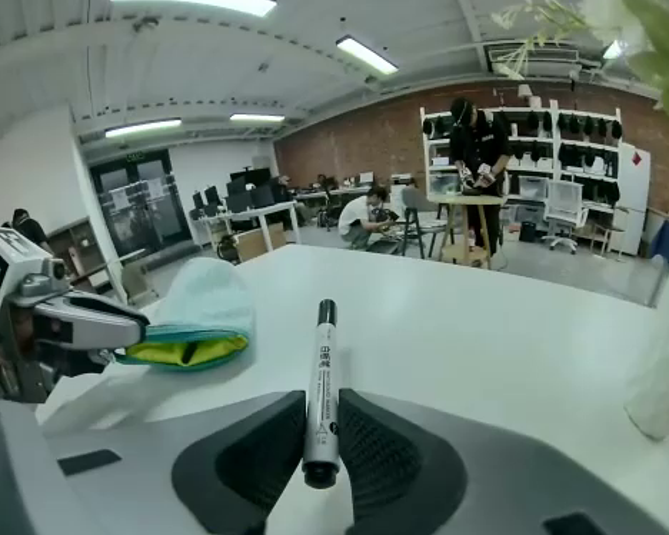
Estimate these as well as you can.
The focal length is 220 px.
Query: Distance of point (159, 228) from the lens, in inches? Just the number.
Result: 162.3
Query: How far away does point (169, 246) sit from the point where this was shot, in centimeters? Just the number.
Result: 431.6
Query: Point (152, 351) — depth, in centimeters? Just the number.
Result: 17.5
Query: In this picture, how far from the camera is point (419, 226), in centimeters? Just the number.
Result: 185.1
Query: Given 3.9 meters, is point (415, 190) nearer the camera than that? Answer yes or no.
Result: yes
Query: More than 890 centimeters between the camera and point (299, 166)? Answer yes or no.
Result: no
